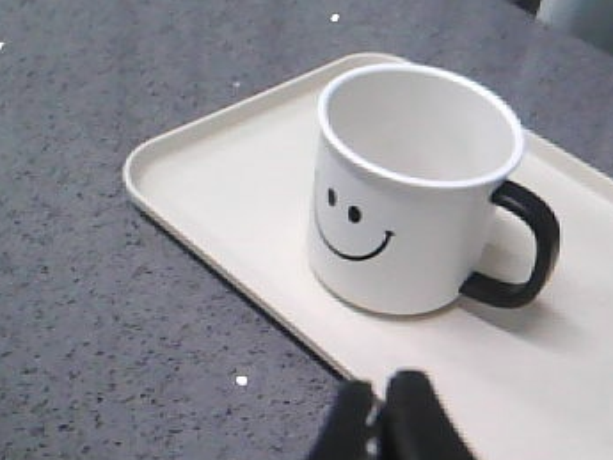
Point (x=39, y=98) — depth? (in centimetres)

51.8 cm.

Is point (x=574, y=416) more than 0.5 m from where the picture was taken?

No.

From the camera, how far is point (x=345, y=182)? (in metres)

0.368 m.

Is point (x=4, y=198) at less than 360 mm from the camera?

No.

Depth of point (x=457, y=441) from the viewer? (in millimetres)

93 mm.

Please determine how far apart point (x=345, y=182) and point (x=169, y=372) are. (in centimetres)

11.0 cm.

